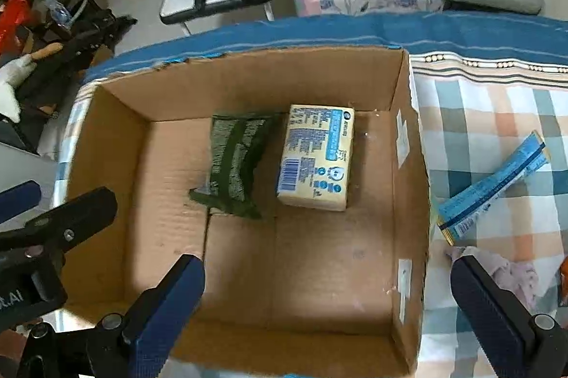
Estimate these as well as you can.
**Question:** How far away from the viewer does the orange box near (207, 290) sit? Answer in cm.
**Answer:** Orange box not found.

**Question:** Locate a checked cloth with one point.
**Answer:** (545, 114)

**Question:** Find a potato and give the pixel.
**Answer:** No potato in view.

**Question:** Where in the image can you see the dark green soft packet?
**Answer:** (237, 162)

